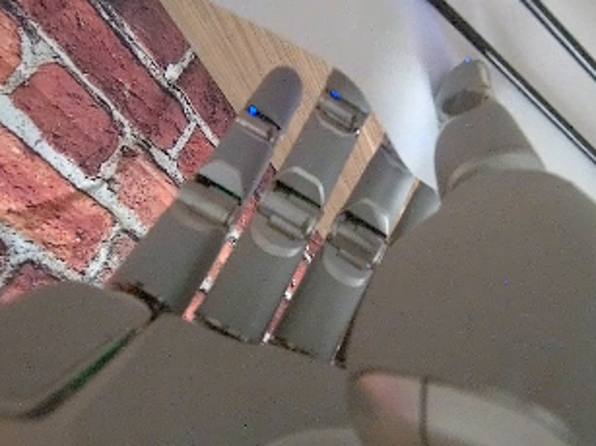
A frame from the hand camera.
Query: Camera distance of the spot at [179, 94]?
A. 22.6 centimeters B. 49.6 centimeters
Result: B
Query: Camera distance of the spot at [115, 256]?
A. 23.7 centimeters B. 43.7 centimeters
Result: B
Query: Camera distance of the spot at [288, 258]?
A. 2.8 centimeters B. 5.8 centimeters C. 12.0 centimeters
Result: C
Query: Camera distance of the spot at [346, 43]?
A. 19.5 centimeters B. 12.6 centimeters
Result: B
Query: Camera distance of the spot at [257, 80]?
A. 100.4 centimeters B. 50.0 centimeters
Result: B
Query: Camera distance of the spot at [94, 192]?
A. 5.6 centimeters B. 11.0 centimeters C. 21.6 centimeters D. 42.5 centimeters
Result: D
